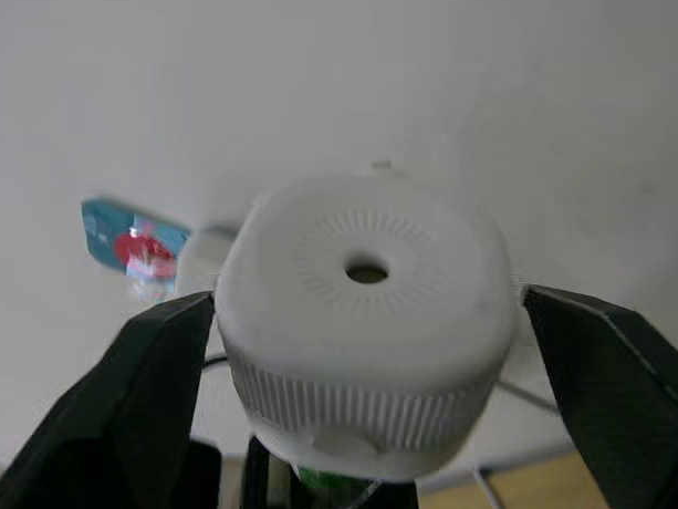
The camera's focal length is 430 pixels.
Depth estimate for point (x=303, y=288), please. (Unit: m) Reply in plain English.

Depth: 0.080 m.

How much distance separates the camera from point (x=417, y=427), in m? Reply in plain English.

Depth: 0.074 m.

what is distance of point (x=91, y=385) to the camera
(Unit: m) Reply in plain English.

It's 0.062 m away.

how about point (x=542, y=345), is it farther than 0.05 m from the camera
Write 1 for yes and 0 for no.

1

Say the depth of point (x=394, y=450). (Unit: m) Reply in plain English.

I'd say 0.078 m.

What's the camera depth reading for point (x=249, y=349), in m? Reply in plain English.

About 0.074 m.

Camera distance of point (x=250, y=259), in m? Reply in plain English.

About 0.084 m from the camera.

